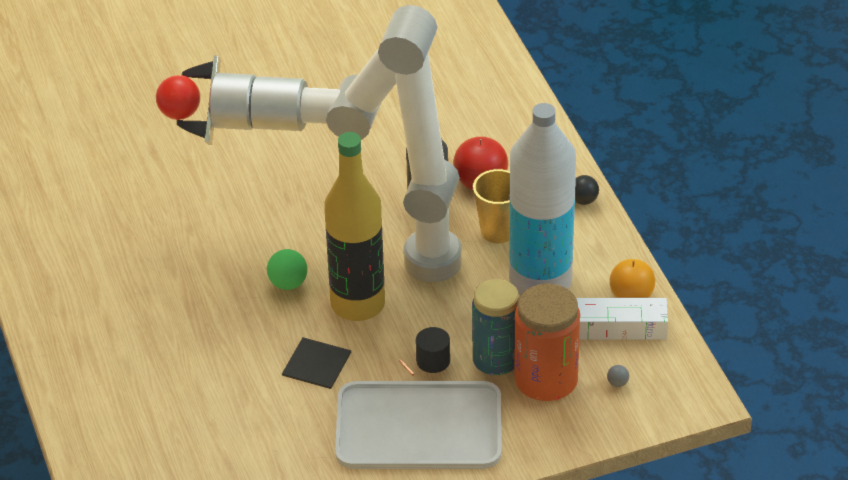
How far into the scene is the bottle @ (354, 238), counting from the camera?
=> 335 centimetres.
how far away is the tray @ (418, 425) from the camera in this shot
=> 331 centimetres.
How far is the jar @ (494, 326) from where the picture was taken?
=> 331 centimetres.
